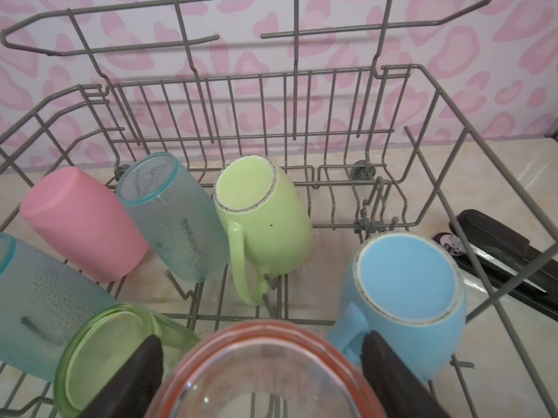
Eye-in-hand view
Tell me: pixel (451, 122) or pixel (478, 36), which is nearer the camera? Answer in a sentence. Answer: Measured from the camera, the closer of pixel (451, 122) and pixel (478, 36) is pixel (478, 36).
From the camera, how far is pixel (155, 225)? I need it in cm. Answer in a sentence. Answer: Pixel (155, 225) sits 21.7 cm from the camera.
How far does the camera sit from pixel (111, 45)? I need it in cm. Answer in a sentence. Answer: Judging by eye, pixel (111, 45) is 36.8 cm from the camera.
Quick one: depth of pixel (516, 165)? I need it in cm. Answer in a sentence. Answer: Pixel (516, 165) sits 45.2 cm from the camera.
What's the z-distance of pixel (304, 341) from the camera? I need it in cm. Answer in a sentence. Answer: Measured from the camera, pixel (304, 341) is 8.8 cm away.
